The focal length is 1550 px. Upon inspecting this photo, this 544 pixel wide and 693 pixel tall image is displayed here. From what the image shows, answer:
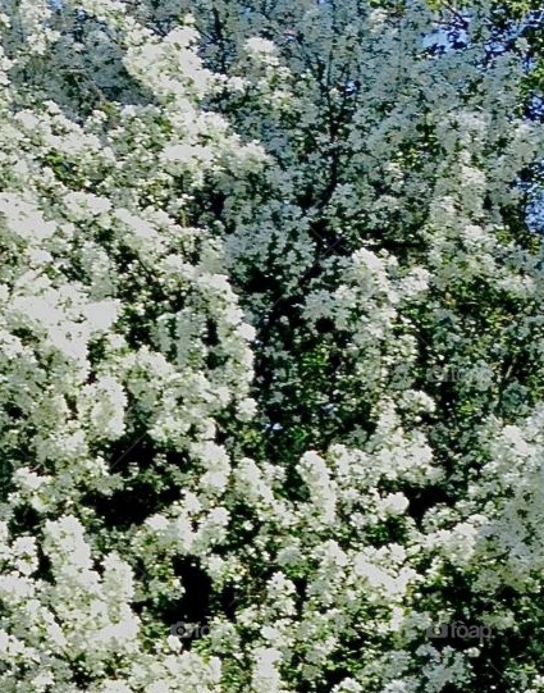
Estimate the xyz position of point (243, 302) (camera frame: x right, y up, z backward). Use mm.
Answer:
(-217, 326, -11875)

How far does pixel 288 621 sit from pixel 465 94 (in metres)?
4.46

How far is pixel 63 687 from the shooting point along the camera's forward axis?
960cm

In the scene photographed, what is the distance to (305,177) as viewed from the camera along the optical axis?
12247 mm

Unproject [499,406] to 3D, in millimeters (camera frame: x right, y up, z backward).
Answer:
(1712, -460, -11803)

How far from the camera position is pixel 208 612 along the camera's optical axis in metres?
10.9

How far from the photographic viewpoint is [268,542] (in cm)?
1081

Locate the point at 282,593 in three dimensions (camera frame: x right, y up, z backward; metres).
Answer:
(0.07, -1.65, -10.29)

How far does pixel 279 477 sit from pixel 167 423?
97 centimetres

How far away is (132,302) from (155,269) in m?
0.30

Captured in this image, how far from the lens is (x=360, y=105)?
12.2 meters

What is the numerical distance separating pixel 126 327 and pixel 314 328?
1.54 meters

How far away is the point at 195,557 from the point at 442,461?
2045 mm

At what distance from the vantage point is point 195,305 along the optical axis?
11118mm

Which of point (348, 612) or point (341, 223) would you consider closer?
point (348, 612)

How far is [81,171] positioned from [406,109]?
8.27 ft

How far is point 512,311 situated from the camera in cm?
1203

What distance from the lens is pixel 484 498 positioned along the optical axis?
10.7 metres

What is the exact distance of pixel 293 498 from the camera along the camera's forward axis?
11.3 metres

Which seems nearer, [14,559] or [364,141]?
[14,559]
